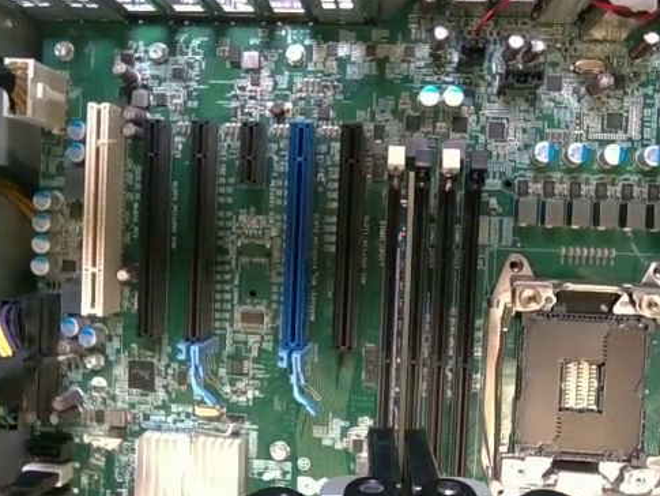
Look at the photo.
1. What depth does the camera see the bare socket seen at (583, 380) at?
That's 8.3 in.
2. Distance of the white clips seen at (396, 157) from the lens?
The white clips seen at (396, 157) sits about 7.9 in away.
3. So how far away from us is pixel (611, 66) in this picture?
Looks like 8.1 in.
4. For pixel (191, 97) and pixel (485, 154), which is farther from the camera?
pixel (191, 97)
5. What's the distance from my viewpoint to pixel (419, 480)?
Somewhere near 4.2 in.
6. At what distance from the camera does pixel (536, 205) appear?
Its depth is about 8.2 in.
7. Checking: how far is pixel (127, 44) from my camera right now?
9.1 in.
